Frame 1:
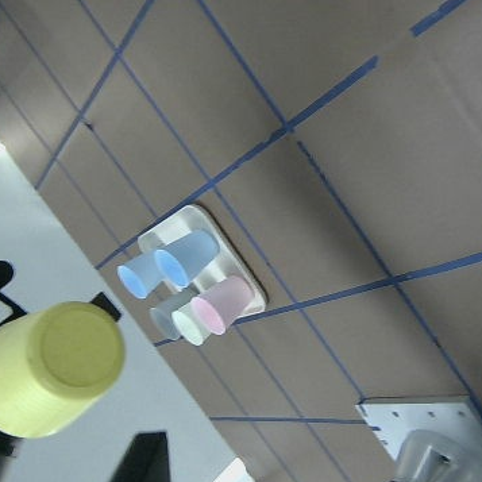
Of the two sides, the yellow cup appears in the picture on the left.
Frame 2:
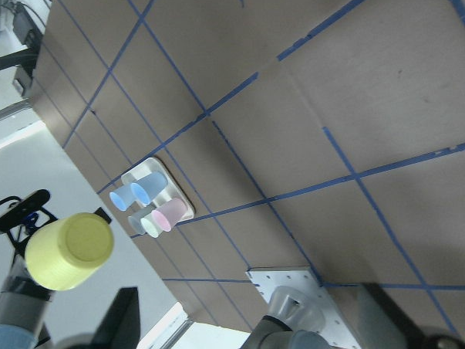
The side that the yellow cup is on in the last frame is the left.
